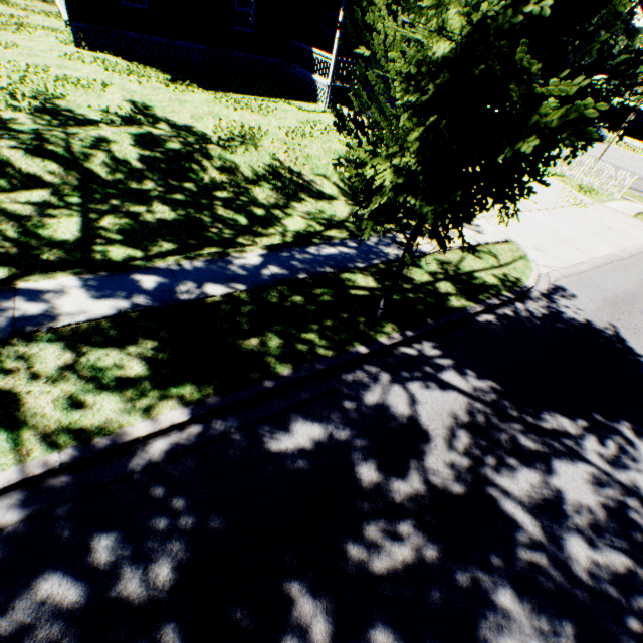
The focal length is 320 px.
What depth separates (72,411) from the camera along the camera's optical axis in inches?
150

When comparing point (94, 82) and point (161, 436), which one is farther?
point (94, 82)

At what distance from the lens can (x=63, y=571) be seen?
2922 millimetres

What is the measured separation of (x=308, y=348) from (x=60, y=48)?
18.1 metres

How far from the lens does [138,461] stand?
3689 mm

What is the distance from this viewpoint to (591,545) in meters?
4.04

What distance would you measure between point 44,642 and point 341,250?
284 inches

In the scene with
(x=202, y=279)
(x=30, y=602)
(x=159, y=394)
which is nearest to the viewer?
(x=30, y=602)

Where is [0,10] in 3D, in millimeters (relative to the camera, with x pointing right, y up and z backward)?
(-15718, 15226, -15742)

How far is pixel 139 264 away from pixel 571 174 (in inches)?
938

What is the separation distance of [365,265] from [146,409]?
528 cm

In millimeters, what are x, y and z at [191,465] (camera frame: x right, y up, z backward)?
(-1526, -1691, -3771)

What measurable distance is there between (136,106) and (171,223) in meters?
5.82

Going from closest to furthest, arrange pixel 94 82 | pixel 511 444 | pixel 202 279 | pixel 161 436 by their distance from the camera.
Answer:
pixel 161 436, pixel 511 444, pixel 202 279, pixel 94 82

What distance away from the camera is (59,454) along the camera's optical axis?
11.4 feet

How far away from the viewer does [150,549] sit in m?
3.15

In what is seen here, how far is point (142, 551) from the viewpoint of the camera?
123 inches

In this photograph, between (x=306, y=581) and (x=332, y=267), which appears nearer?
(x=306, y=581)

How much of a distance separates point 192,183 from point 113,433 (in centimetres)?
690

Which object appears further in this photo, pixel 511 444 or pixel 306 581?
pixel 511 444

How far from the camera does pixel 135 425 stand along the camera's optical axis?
3852 millimetres

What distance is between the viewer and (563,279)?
9.23 m

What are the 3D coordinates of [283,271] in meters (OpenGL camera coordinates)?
(-0.78, 1.03, -6.65)
